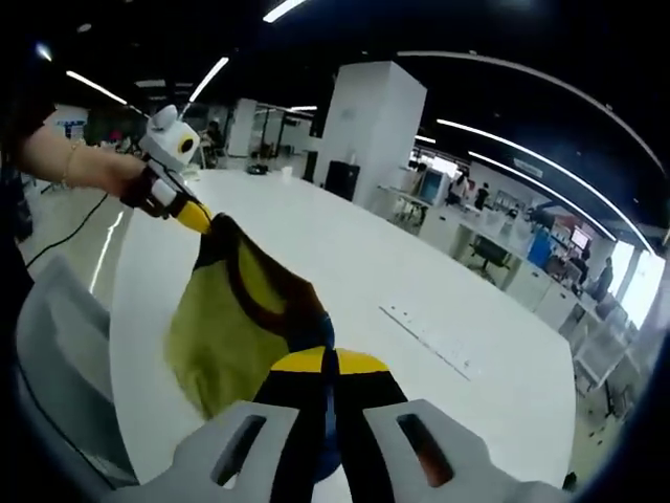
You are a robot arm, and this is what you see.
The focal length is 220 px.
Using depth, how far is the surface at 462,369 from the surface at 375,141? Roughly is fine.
2.8 metres
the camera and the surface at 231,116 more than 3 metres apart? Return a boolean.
true
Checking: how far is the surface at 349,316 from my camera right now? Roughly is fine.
0.5 metres
